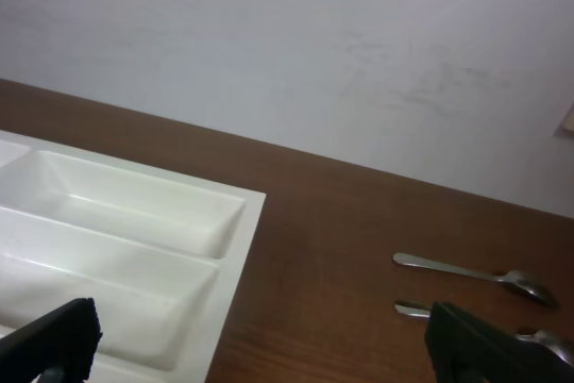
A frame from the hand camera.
From the tips of the fingers, how far is it to the polished metal spoon near (519, 281)? -> 0.426 metres
After a 0.17 metres push forward along its pointing axis, is the end effector still shy of the utensil handle near (403, 259)? -> yes
Which side of the fingers is the utensil handle near (403, 259) on, and how far over? -> right by 0.167 metres
Is the tray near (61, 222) on the gripper's right or left side? -> left
